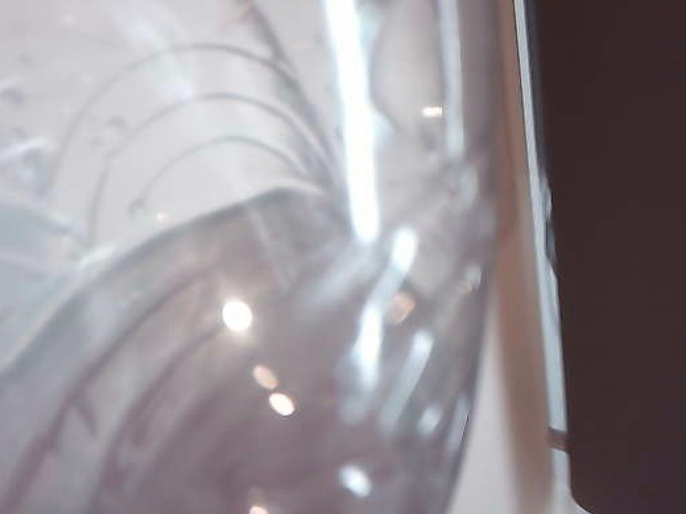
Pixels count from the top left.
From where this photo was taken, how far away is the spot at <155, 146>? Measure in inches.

8.9

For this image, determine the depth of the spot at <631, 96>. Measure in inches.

18.8

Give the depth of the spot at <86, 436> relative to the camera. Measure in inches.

8.1

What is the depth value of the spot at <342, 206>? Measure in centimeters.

33.5

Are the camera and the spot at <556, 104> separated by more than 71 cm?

no

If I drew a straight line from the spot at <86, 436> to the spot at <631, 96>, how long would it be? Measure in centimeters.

45.6

